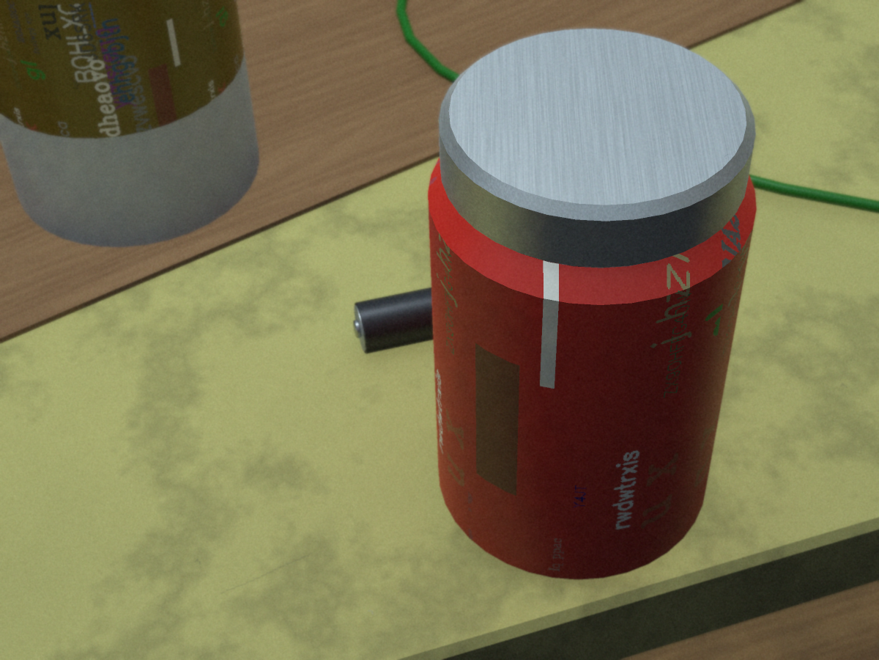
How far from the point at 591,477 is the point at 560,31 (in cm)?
9.2

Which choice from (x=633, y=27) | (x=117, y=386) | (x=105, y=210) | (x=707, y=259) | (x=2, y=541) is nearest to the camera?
(x=707, y=259)

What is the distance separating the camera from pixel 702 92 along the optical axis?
26.5 cm

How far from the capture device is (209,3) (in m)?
0.37

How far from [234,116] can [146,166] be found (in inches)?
1.24

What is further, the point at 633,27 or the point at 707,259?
the point at 633,27

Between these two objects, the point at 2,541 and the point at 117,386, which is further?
the point at 117,386

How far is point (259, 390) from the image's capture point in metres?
0.37

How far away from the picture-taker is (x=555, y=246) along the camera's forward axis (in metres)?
0.25

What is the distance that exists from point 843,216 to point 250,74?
20.1 cm

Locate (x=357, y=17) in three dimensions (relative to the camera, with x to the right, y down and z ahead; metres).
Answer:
(-0.029, -0.112, 0.492)

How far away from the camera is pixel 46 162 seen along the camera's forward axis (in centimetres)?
38.8

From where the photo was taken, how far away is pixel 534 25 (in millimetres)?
485

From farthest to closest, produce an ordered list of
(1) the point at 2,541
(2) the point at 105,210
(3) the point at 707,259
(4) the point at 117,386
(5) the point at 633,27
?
(5) the point at 633,27, (2) the point at 105,210, (4) the point at 117,386, (1) the point at 2,541, (3) the point at 707,259

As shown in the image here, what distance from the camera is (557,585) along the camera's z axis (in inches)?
12.62

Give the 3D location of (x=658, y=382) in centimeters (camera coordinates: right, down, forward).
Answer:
(4.3, 1.0, 27.1)

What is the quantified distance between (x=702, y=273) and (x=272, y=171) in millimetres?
205

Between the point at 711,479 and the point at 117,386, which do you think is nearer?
the point at 711,479

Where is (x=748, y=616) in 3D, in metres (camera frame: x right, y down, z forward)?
(0.077, 0.071, 0.341)

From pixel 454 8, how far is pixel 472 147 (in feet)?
0.83

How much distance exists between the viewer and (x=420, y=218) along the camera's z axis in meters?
0.41

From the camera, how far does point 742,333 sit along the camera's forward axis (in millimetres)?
378

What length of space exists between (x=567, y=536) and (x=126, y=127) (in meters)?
0.17
